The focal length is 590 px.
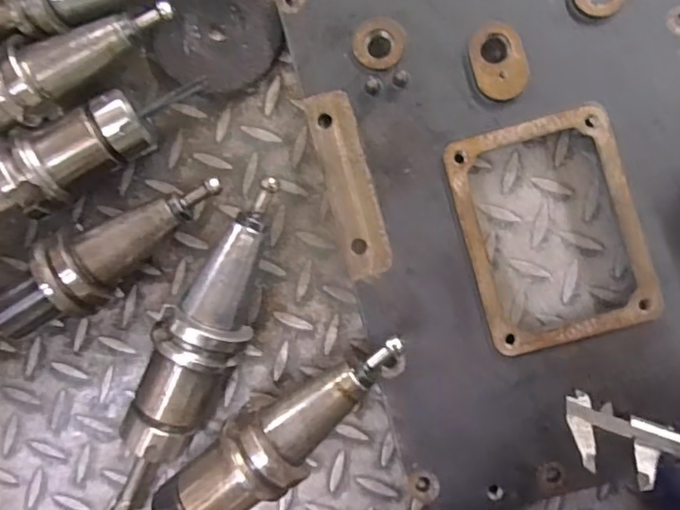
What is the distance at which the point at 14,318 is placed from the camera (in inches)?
16.15

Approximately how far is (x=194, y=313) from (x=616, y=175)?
289 mm

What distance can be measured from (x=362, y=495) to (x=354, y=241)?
0.181 meters

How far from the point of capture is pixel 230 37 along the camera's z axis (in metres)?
0.420

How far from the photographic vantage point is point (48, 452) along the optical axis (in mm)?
448

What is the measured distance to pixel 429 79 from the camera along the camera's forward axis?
1.284ft

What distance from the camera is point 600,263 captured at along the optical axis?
1.329 ft

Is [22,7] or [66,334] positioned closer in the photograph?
[22,7]

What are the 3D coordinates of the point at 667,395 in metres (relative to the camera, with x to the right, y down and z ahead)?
(0.214, 0.091, 0.382)

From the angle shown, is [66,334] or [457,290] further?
[66,334]

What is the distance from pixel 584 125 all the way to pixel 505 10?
0.094 meters

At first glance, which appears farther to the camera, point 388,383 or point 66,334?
point 66,334

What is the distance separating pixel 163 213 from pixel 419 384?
0.206 m

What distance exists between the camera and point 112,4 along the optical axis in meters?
0.400

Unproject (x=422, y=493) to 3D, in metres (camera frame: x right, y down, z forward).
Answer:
(0.055, 0.159, 0.402)

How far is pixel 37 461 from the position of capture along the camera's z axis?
0.450 meters

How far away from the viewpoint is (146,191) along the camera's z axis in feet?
1.432

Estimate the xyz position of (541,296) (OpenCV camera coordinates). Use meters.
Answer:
(0.141, 0.029, 0.409)

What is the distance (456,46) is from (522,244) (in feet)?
0.474

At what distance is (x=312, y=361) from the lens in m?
0.427

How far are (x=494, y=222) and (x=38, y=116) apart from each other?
32.4cm
